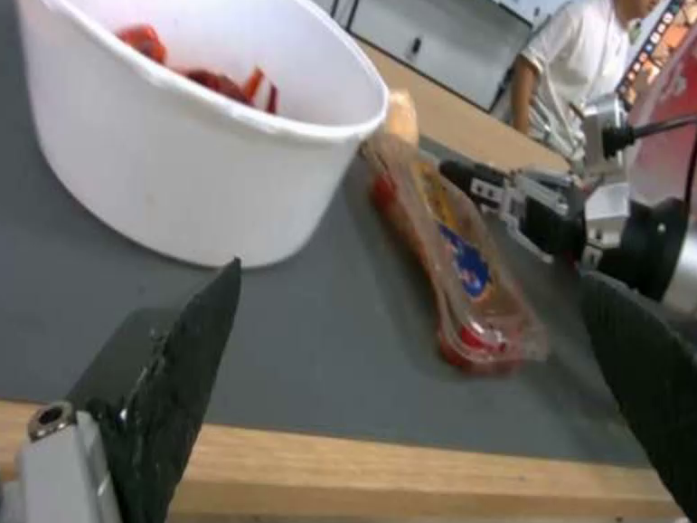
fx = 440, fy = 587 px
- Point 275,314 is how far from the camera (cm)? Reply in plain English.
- Approximately 27.6 centimeters.
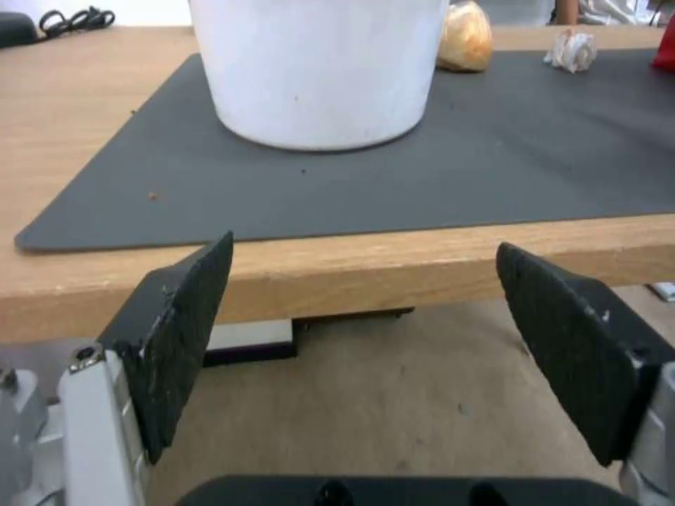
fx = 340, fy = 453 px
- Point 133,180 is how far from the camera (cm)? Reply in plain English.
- Approximately 21.9 centimeters.
